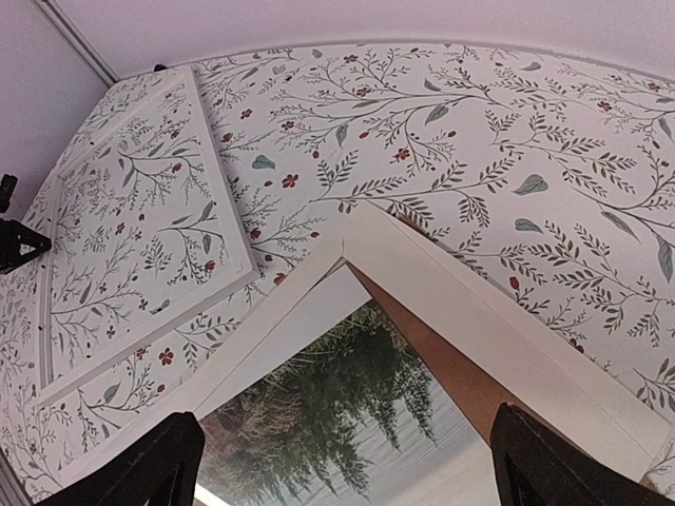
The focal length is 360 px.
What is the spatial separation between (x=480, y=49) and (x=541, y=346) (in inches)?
13.13

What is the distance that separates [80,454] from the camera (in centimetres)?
26.6

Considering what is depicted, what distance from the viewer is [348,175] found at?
318 mm

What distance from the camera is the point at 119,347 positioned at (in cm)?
30.8

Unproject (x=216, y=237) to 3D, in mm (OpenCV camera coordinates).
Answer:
(-118, -13, 331)

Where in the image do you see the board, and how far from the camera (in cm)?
(454, 358), 22.3 cm

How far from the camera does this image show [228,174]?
368 millimetres

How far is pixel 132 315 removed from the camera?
12.67 inches

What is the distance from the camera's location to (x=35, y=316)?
0.381 meters

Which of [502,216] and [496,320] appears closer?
[496,320]

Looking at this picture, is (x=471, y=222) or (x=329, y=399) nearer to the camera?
(x=329, y=399)

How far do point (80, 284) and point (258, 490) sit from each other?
0.338 meters

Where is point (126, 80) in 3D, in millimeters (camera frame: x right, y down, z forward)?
(-467, -372, 630)

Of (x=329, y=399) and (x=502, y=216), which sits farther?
(x=502, y=216)

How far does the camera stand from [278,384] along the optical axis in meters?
0.248

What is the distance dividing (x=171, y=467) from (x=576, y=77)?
447 mm

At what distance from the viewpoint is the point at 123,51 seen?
59.2 centimetres

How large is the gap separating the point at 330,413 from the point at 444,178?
0.671 ft
